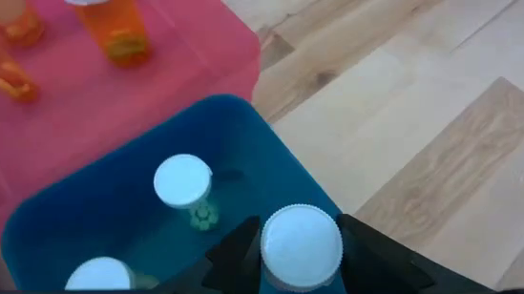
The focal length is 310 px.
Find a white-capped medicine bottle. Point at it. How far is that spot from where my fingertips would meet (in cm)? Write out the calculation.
Where the fingertips would meet: pixel (297, 229), depth ~ 11.0 cm
White-capped medicine bottle: pixel (302, 245), depth ~ 9.1 cm
Ahead = object depth - fingertip depth = 9.1 - 11.0 = -1.9 cm
Right of the fingertips ~ 0.0 cm
Down from the fingertips ~ 0.2 cm
Total distance = sqrt(ahead**2 + right**2 + down**2) = sqrt((-1.9)**2 + 0.0**2 + 0.2**2) = 1.9 cm
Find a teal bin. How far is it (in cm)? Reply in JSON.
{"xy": [94, 215], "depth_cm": 17.4}
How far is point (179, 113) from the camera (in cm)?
15.7
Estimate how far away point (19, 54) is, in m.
0.253
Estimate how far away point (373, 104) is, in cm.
24.5
